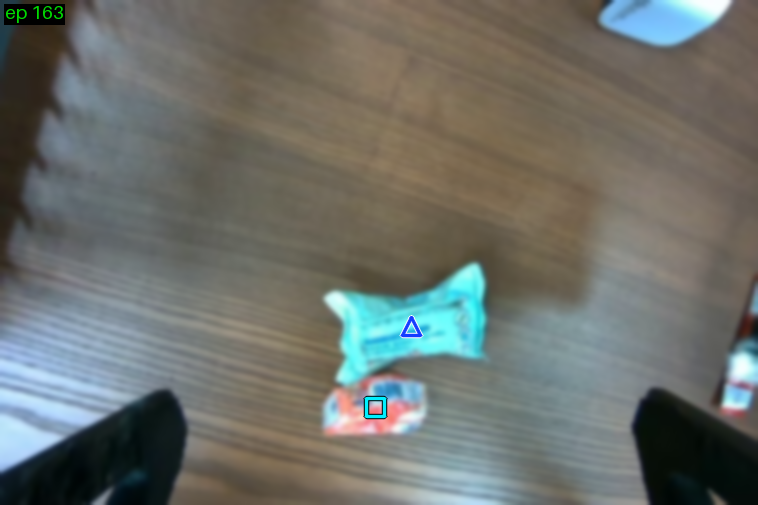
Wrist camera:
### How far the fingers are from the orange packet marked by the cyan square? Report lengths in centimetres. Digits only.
24.8

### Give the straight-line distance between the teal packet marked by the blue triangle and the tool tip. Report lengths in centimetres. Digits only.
23.7

